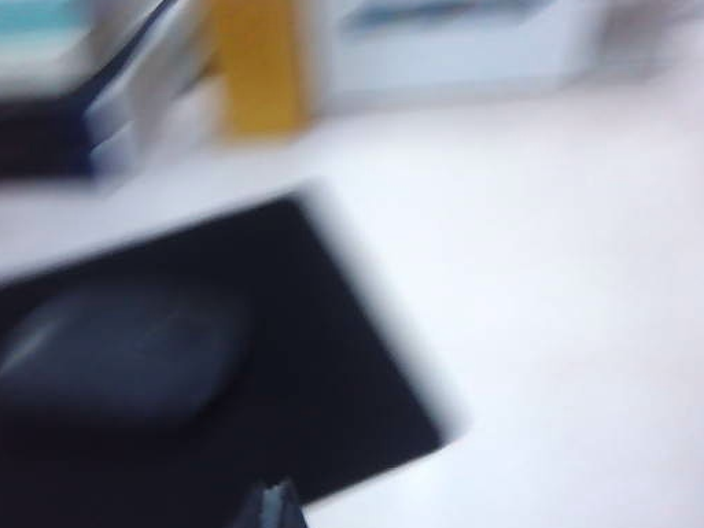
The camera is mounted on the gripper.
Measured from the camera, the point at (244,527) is 8 centimeters away.
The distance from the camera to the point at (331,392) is 25 centimeters.
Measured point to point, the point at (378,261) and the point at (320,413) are 9 centimeters apart.
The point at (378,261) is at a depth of 31 centimeters.
